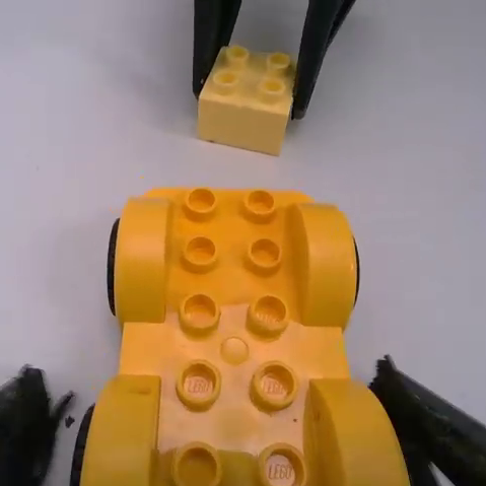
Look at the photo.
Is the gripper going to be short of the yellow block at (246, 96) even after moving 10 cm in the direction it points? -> No
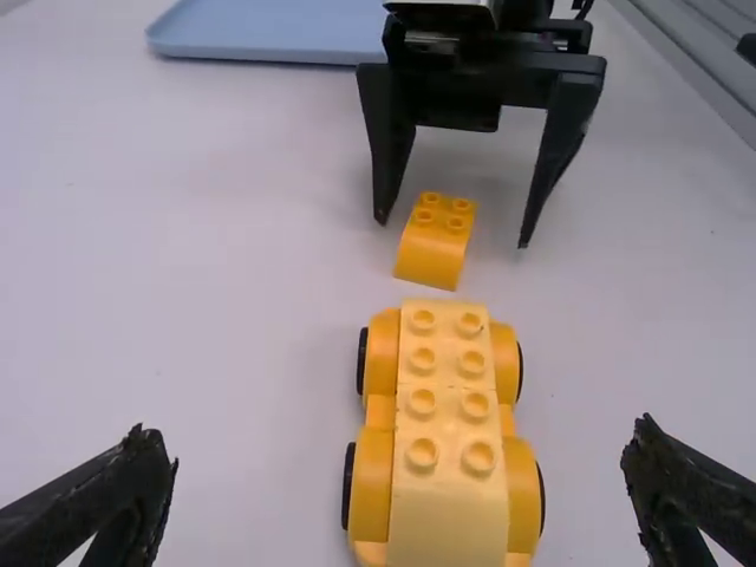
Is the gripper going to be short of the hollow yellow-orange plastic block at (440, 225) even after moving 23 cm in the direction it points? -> No
